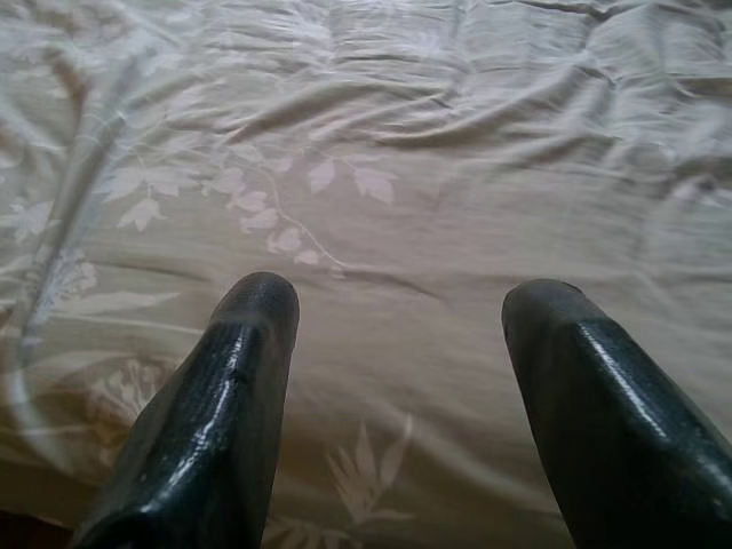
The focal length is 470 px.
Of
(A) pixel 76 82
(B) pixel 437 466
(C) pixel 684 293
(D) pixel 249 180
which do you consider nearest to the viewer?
(B) pixel 437 466

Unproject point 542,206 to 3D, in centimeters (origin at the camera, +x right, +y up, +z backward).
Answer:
(13.4, 5.1, -34.7)

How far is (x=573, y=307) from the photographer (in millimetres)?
79

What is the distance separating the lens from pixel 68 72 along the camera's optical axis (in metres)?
0.422

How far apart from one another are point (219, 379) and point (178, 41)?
49.8 cm

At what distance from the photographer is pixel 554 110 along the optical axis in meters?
0.414

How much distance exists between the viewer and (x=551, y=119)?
40.6 centimetres

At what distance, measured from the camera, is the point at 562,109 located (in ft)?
1.364

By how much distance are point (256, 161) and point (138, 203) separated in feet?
0.305

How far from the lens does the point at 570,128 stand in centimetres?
40.0

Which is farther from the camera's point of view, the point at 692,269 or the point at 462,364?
the point at 692,269

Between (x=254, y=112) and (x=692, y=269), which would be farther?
(x=254, y=112)

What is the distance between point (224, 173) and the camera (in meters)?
0.360

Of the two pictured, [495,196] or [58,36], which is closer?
[495,196]

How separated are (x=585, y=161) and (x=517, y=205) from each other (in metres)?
0.083

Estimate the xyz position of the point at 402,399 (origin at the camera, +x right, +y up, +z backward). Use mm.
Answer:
(21, -72, -264)

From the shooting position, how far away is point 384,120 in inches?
15.73

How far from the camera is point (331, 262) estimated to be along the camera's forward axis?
31.4 centimetres

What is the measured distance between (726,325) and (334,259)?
0.257 meters

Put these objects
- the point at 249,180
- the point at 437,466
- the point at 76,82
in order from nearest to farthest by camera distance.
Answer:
the point at 437,466, the point at 249,180, the point at 76,82

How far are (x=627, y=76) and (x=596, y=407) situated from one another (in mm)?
498

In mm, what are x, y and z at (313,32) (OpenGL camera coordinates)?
(-54, 254, -483)

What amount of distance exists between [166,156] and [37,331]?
0.161 m
